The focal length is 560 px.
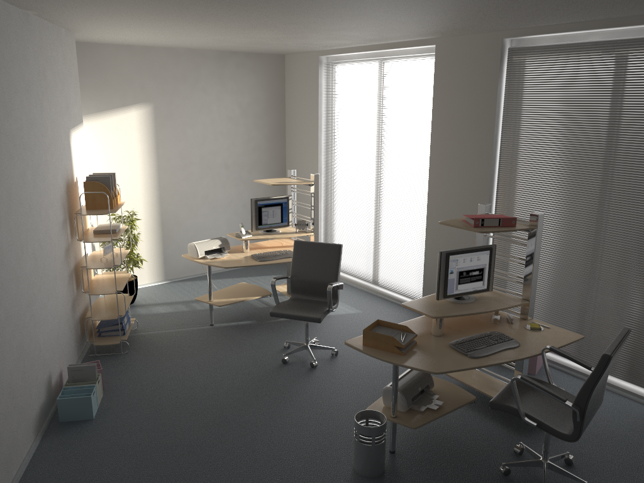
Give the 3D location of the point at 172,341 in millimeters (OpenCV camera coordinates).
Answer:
(-1506, 1012, 5625)

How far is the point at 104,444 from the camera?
155 inches

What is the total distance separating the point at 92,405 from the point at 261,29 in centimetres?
350

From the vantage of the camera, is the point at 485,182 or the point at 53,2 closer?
the point at 53,2

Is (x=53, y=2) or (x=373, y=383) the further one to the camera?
(x=373, y=383)

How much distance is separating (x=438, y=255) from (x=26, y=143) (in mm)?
3090

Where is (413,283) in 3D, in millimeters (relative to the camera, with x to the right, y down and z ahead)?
(1075, 499, 6554)

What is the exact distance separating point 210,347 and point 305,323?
40.1 inches

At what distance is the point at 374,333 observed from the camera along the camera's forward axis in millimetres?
3776

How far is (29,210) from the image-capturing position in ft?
13.2

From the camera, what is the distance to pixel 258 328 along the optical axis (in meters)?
5.96

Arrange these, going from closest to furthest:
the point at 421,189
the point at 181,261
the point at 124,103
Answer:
1. the point at 421,189
2. the point at 124,103
3. the point at 181,261

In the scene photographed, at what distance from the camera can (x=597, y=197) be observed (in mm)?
4667

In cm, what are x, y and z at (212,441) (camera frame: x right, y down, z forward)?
(-78, 143, 398)

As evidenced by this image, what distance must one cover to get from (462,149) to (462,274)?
6.27 feet

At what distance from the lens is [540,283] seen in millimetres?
5217

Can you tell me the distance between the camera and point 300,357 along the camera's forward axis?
530cm

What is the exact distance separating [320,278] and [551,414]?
8.10 ft

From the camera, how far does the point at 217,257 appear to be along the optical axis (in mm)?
5908

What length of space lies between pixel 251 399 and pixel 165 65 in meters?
4.39

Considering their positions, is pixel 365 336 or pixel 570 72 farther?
pixel 570 72

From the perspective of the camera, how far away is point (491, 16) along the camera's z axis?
4183 millimetres

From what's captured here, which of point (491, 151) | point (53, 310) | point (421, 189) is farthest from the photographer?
point (421, 189)
